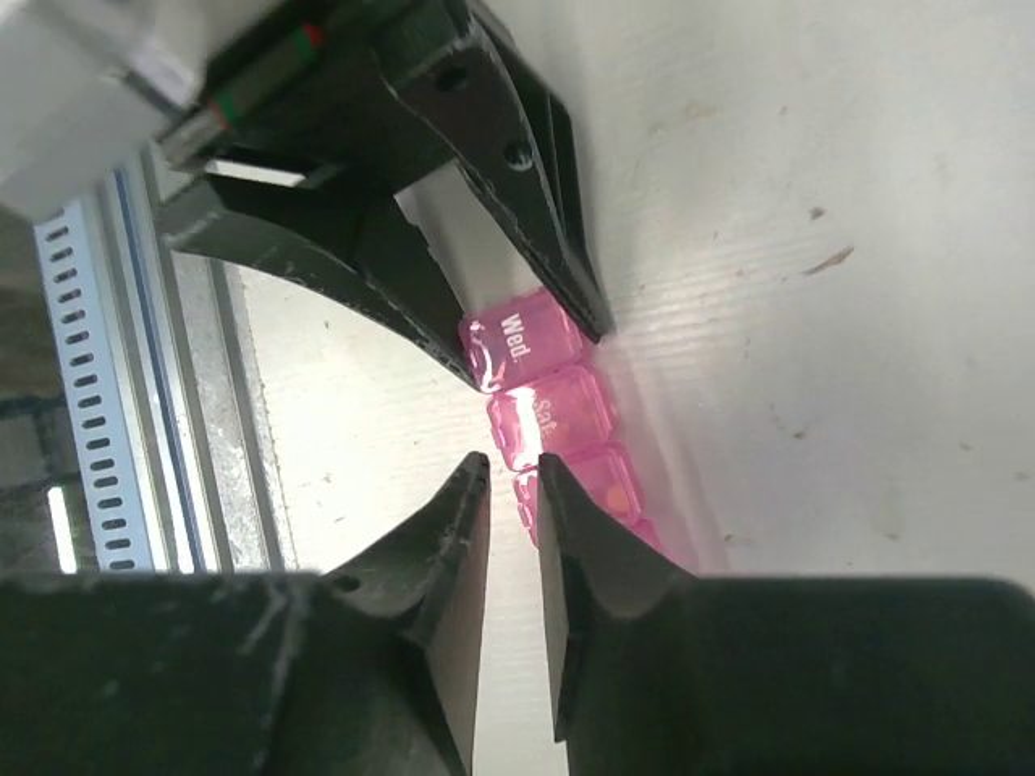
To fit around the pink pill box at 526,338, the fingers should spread three centimetres.
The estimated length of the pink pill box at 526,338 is four centimetres.
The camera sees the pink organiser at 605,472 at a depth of twenty-one centimetres.
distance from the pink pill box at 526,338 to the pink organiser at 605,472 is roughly five centimetres
